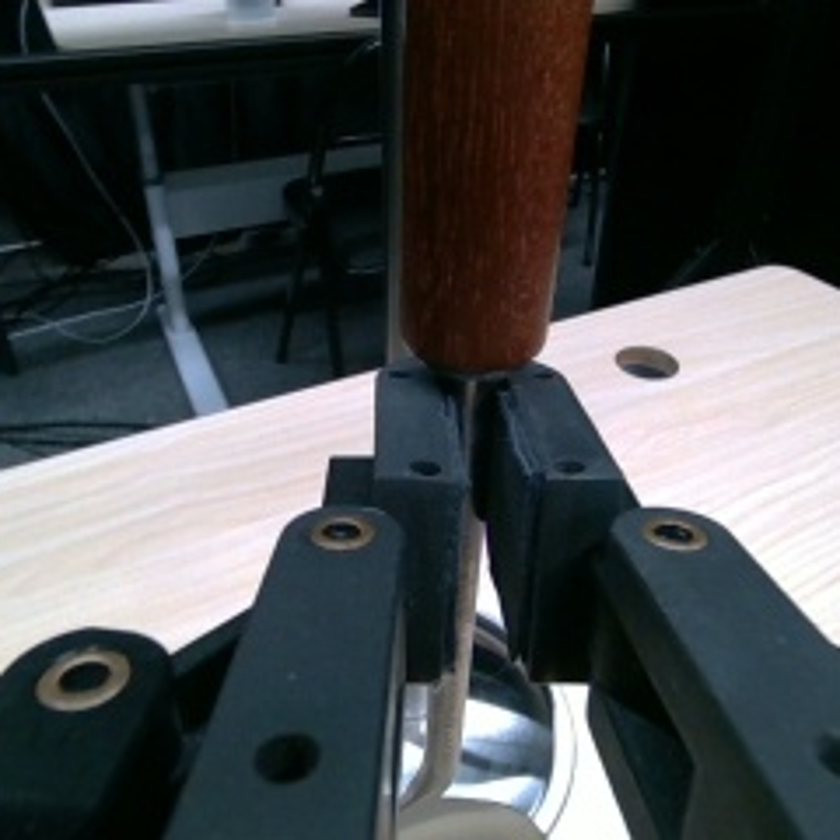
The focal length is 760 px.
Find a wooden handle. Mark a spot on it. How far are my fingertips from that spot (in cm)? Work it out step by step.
Where the fingertips would meet: at (481, 434), depth ≈ 11.2 cm
Wooden handle: at (495, 173), depth ≈ 8.7 cm
Ahead = object depth - fingertip depth = 8.7 - 11.2 = -2.5 cm
Right of the fingertips ≈ 0.0 cm
Down from the fingertips ≈ -3.0 cm
Straight-line distance = √(ahead² + right² + down²) = √((-2.5)² + 0.0² + (-3.0)²) = 3.9 cm
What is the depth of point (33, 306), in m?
2.023
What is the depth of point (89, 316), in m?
1.983
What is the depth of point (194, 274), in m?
2.140
